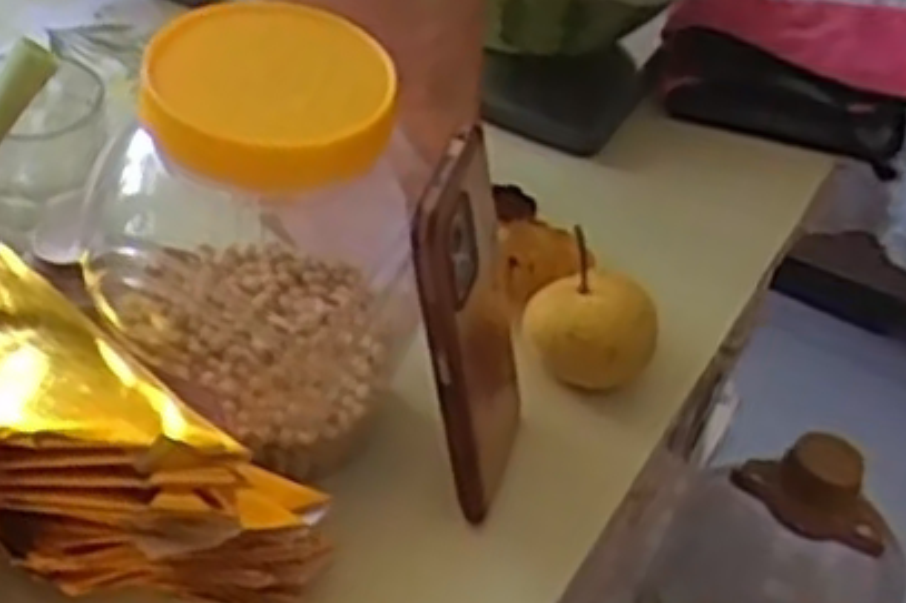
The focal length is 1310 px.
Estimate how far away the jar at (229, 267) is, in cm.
55.3
